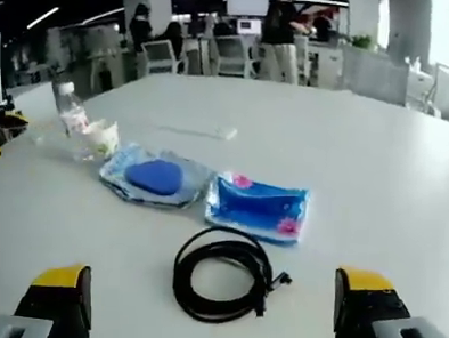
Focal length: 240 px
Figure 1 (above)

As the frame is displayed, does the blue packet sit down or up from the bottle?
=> down
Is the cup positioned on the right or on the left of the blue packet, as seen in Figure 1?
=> left
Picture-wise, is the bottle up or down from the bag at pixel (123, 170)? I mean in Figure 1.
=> up
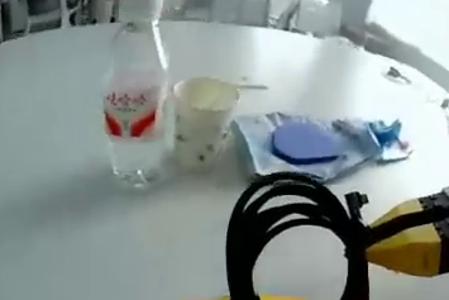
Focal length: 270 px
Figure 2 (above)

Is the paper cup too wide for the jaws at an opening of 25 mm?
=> yes
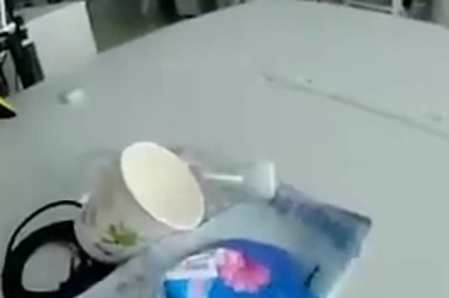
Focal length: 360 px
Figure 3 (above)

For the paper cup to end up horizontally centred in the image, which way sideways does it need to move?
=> right
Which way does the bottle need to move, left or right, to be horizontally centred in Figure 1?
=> right
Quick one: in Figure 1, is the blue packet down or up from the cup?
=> down
